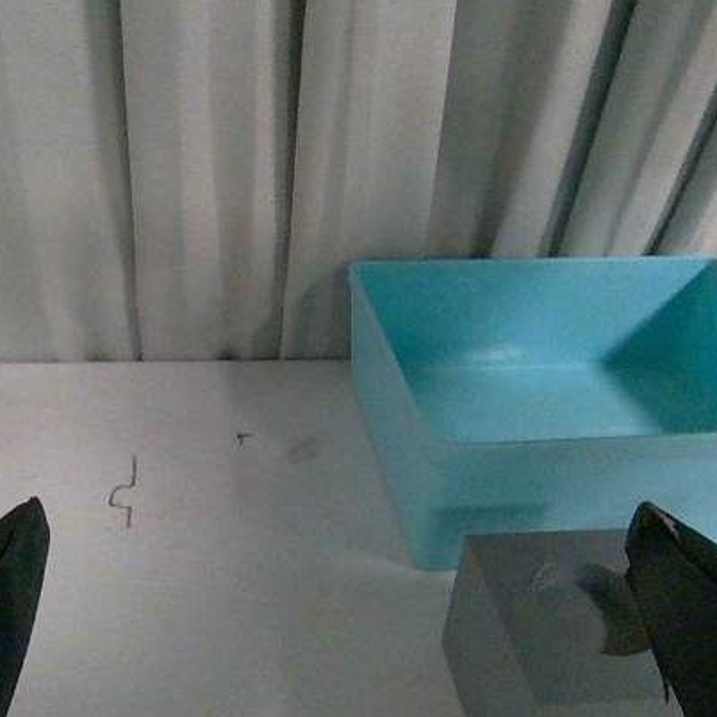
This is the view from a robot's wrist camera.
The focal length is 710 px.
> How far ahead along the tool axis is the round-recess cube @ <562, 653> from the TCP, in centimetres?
The round-recess cube @ <562, 653>: 11.0 cm.
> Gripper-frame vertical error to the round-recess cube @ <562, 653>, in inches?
It's 6.9 in down in the gripper's frame.
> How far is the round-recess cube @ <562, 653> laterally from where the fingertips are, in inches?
I'd say 4.5 in right.
